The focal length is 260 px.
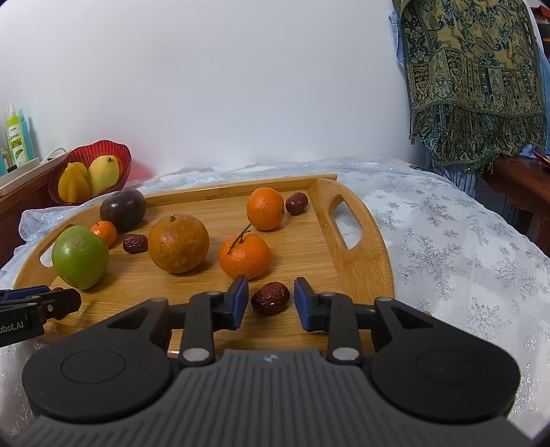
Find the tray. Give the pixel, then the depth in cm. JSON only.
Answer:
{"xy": [364, 247], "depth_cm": 18.2}

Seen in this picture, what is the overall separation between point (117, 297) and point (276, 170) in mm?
373

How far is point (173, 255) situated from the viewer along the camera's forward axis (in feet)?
0.618

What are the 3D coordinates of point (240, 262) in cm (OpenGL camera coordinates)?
(-2.4, -3.1, -18.4)

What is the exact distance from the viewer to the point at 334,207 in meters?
0.270

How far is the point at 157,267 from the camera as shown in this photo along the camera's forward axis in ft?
0.724

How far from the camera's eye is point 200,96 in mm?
554

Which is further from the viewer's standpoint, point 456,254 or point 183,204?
point 183,204

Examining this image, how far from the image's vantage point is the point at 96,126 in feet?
1.824

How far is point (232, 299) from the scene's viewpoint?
0.103 m

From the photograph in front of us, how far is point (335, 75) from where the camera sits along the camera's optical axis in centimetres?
53.8

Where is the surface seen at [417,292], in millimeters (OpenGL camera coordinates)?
(114, -56, -172)

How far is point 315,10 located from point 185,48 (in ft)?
1.076

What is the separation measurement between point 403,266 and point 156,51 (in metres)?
0.671

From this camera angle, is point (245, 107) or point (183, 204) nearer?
point (183, 204)

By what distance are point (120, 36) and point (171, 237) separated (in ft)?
2.098

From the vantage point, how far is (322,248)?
22.4 cm
